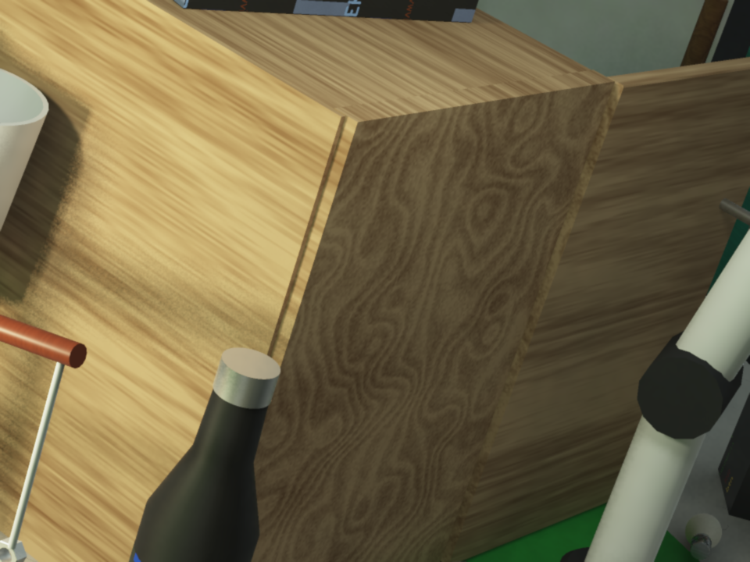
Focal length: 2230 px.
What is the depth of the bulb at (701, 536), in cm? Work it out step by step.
Real size ~ 2.4 cm
Endpoints: (686, 536), (720, 536)
Apparent size = 720 - 686 = 34 px
Distance from the camera = focal length * real size / apparent size = 2230 * 2.4 / 34 = 157.4 cm
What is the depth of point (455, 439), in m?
1.366
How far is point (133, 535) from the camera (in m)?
1.253
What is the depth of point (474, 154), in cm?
121.5
